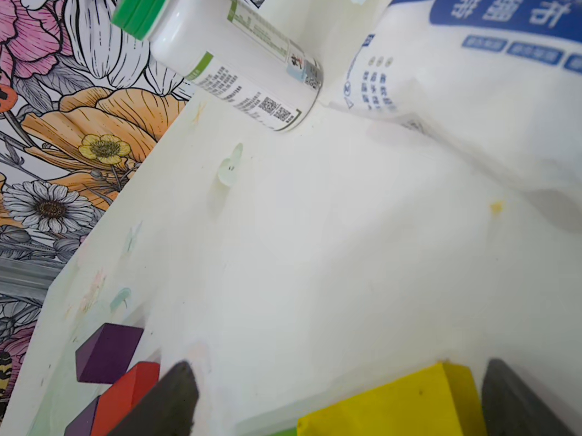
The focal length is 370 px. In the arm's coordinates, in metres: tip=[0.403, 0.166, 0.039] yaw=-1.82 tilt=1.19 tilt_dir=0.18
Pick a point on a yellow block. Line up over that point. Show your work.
Yellow block: at (389, 426)
Going straight down, the gripper lands at: (395, 380)
Gap right in the image ≈ -0.002 m
Gap up in the image ≈ -0.011 m
Image right, in the arm's axes = (cos(yaw), sin(yaw)) = (cos(-1.82), sin(-1.82)) = (-0.247, -0.969)
Image up, in the arm's axes = (-sin(yaw), cos(yaw)) = (0.969, -0.247)
Move = gap right × image right + gap up × image up = -0.002 × (-0.247, -0.969) + (-0.011) × (0.969, -0.247) = (-0.010, 0.005) m
Goal = tip + move = (0.403, 0.166) + (-0.010, 0.005) = (0.393, 0.171) m
Length of the move = √((-0.010)² + 0.005²) = 0.011 m
Lined up to begin with (within 0.02 m)? 0.011 < 0.02, so yes
